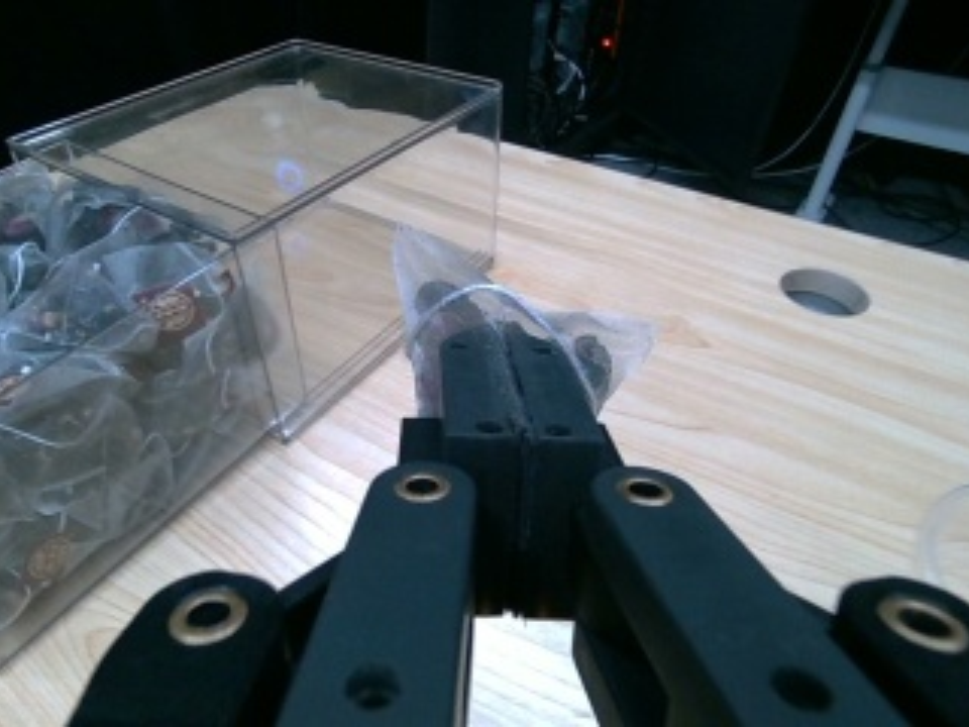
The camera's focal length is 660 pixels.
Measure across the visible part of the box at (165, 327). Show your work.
Actual size ~ 17.7 cm
Edges: (12, 138), (256, 440)
Size in the image = sqrt((256 - 12)**2 + (440 - 138)**2) = 388 px
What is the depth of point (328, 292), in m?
0.29
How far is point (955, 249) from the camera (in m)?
1.62
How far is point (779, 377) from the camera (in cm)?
34.0
